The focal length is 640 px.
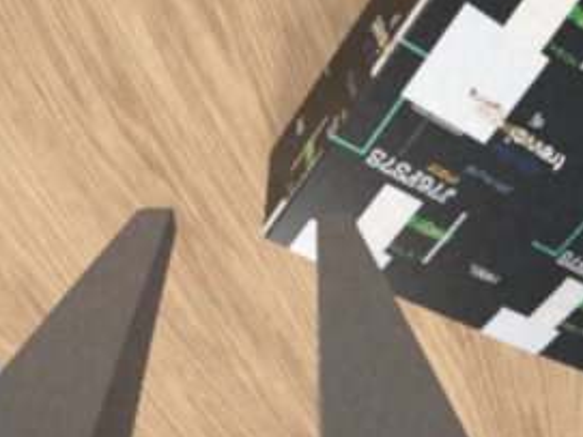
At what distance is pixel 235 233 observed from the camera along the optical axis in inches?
8.01

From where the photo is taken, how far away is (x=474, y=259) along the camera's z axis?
155 millimetres

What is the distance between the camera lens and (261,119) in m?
0.180

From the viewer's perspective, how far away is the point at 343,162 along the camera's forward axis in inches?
5.46

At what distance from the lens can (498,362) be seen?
0.241 metres

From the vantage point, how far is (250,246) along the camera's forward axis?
8.13 inches

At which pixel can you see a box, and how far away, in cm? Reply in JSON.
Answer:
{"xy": [579, 85], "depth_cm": 12.6}

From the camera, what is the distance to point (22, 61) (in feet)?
0.556
